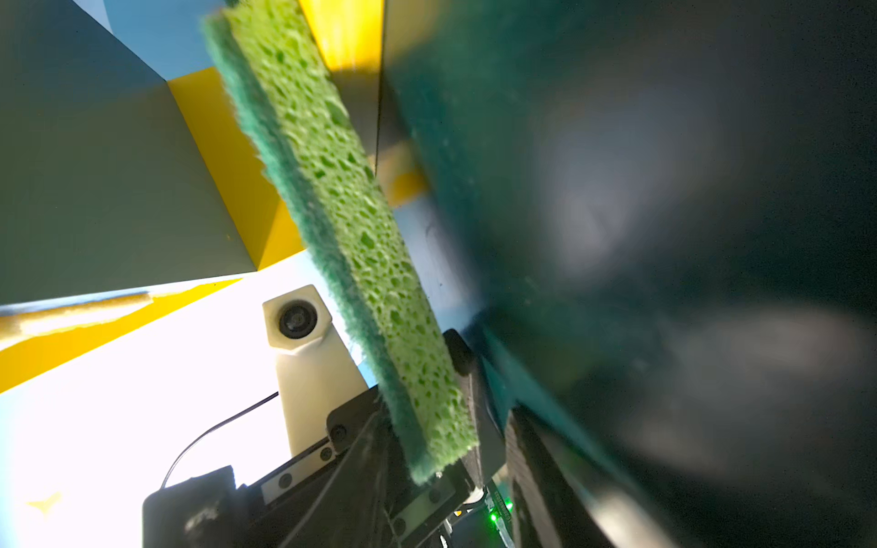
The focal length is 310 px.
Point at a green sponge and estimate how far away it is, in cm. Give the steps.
Location: (263, 50)
Edges: (310, 251), (392, 215)
Size in pixels = sqrt((392 - 310)**2 + (251 - 215)**2) = 90 px
True size ~ 2.4 cm
Distance = focal length * true size / size in pixels = 310 * 2.4 / 90 = 8.3 cm
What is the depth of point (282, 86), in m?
0.08
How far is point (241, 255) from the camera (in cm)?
30.1
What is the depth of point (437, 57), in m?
0.05
